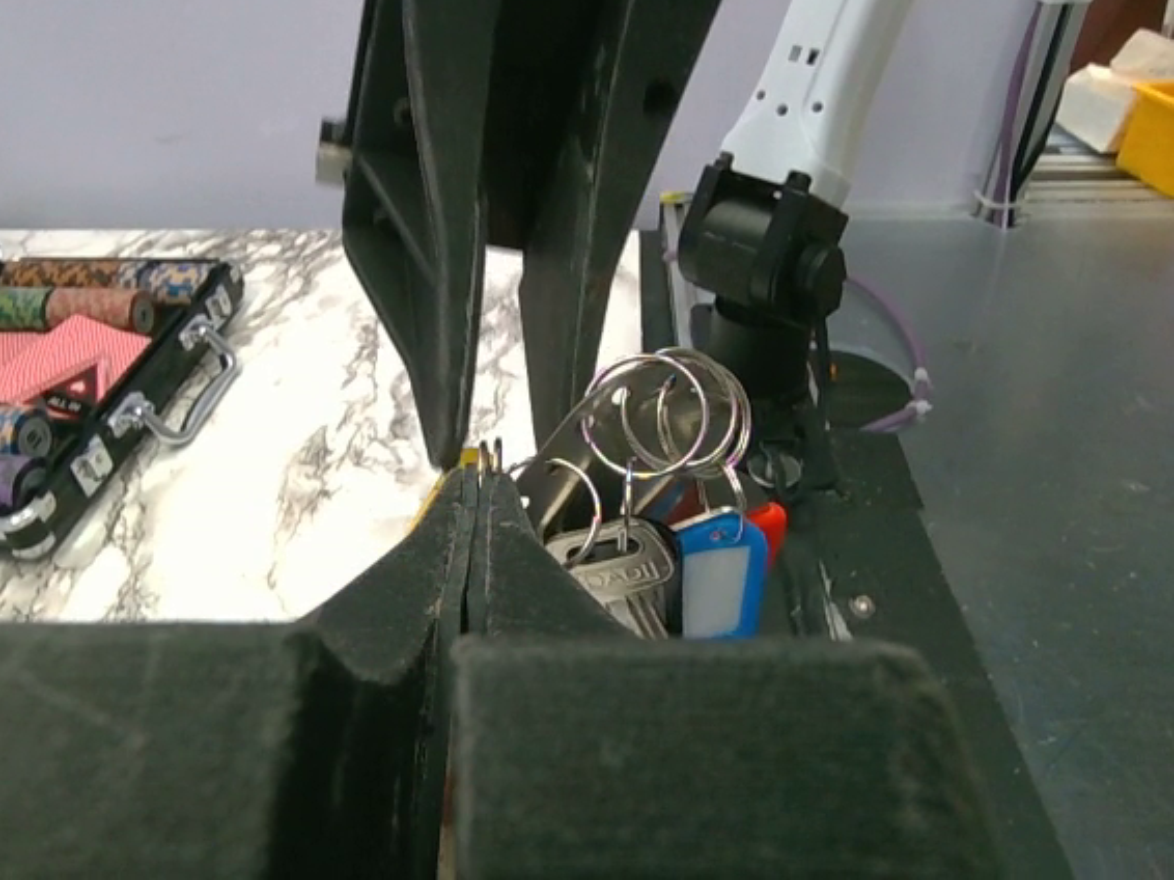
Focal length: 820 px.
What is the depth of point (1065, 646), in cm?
37.3
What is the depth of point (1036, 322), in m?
0.590
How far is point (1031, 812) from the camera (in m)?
0.314
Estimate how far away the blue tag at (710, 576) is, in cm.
17.9
